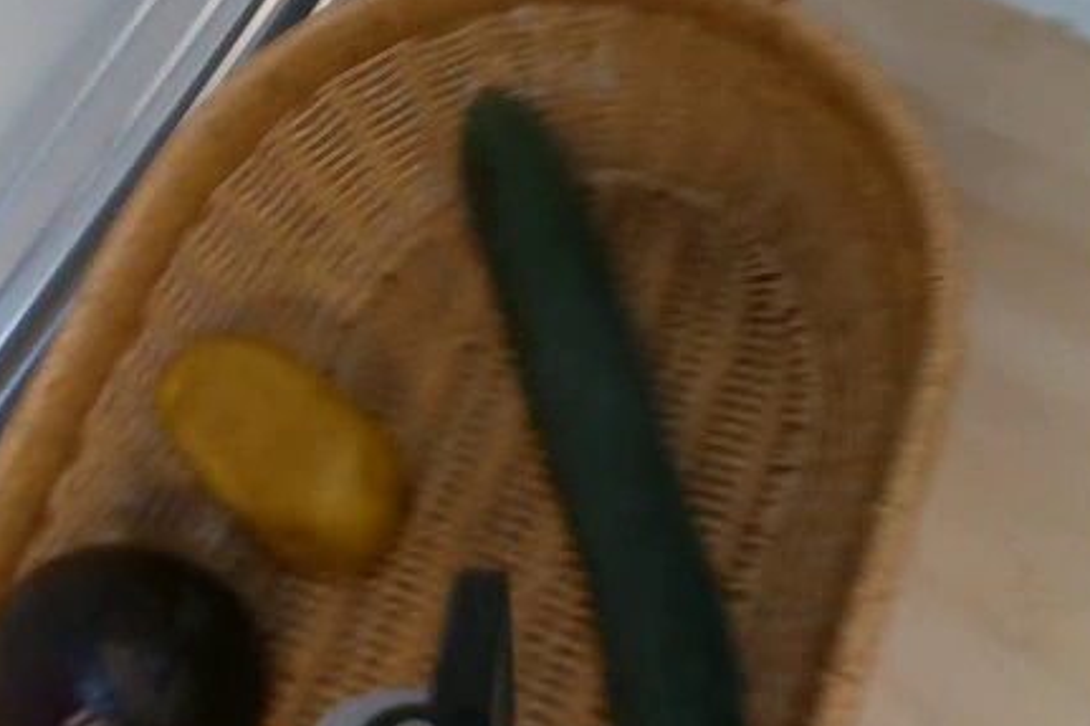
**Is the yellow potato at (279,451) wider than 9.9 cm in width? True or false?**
false

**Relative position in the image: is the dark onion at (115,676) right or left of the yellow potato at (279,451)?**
left

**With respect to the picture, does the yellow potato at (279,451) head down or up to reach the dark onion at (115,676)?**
down

